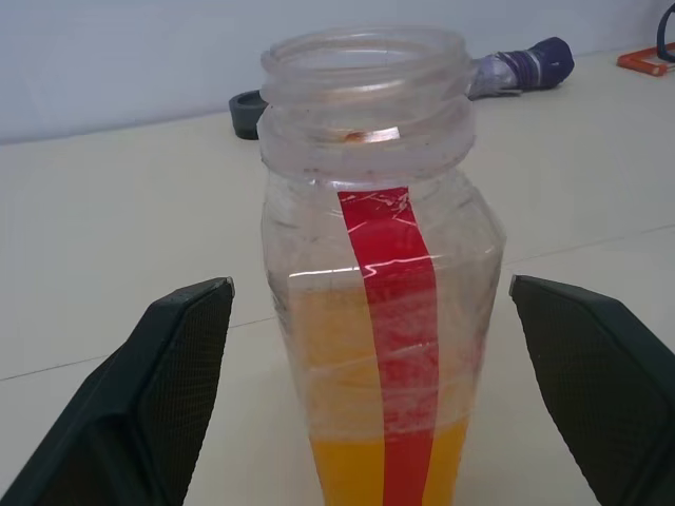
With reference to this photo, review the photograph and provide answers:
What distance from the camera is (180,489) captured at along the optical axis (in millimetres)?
68

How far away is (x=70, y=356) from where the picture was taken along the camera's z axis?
9.28 inches

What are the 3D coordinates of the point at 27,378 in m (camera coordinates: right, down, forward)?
(-0.169, 0.068, 0.225)

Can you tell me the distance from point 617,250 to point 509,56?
331 mm

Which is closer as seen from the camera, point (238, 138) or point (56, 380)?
point (56, 380)

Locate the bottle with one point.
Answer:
(375, 285)

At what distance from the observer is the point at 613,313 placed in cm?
7.2

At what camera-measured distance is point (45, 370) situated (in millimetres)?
229

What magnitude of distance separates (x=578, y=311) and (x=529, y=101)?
0.499 metres

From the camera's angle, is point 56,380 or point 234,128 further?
point 234,128

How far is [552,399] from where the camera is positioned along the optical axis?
8.5cm

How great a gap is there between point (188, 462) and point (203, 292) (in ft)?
0.101

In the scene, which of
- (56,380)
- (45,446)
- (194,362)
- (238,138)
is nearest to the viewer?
(45,446)

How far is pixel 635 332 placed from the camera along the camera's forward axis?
68 mm

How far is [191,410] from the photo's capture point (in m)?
0.072

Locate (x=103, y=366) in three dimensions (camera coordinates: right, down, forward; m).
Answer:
(-0.036, 0.017, 0.064)

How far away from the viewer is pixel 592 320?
7.2cm

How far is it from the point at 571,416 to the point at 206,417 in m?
0.069
